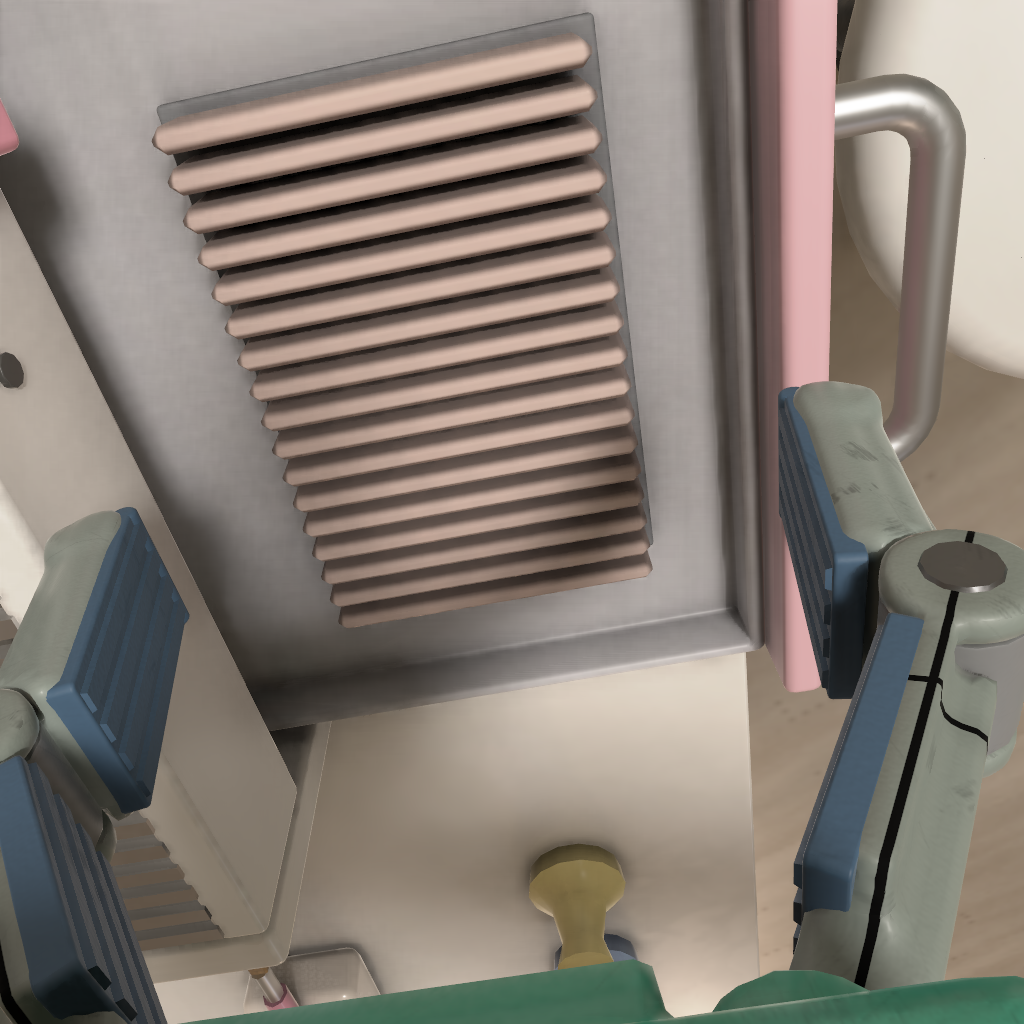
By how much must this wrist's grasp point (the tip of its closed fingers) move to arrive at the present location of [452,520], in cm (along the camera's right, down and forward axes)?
(-0.8, -0.1, 8.0)

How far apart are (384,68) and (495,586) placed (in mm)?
122

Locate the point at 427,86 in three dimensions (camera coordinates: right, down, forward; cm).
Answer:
(-1.5, -7.8, 15.3)

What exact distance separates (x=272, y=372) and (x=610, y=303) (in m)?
0.077

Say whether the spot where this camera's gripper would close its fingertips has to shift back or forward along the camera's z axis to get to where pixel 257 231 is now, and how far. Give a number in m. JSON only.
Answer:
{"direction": "forward", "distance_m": 0.044}

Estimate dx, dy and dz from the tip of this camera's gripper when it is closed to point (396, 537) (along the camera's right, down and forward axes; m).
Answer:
(-0.021, 0.004, 0.080)

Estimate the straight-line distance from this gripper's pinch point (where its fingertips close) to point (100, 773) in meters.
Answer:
0.058

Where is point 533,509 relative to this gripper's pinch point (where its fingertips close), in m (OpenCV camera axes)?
(0.012, -0.003, 0.078)

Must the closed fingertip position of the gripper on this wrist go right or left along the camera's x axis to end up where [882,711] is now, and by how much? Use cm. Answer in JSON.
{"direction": "right", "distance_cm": 3.9}

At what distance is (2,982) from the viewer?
65mm

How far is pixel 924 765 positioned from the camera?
69mm

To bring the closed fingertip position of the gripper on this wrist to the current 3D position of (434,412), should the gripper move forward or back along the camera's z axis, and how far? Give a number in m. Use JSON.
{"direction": "forward", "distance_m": 0.063}

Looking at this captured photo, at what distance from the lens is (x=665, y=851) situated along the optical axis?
343 mm

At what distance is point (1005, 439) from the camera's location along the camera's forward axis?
1.125 meters

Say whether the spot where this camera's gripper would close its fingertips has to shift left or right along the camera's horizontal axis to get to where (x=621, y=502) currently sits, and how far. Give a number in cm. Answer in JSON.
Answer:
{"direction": "right", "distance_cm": 3.4}

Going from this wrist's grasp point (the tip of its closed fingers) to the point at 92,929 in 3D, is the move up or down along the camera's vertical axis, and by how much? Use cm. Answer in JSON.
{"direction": "down", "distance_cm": 3.3}

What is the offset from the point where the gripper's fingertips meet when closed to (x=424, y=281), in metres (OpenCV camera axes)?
(-0.011, -0.051, 0.047)

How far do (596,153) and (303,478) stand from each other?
97 mm

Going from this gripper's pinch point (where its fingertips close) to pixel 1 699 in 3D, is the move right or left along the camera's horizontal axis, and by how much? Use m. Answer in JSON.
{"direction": "left", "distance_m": 0.050}

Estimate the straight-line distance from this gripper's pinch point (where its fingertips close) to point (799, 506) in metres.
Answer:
0.048
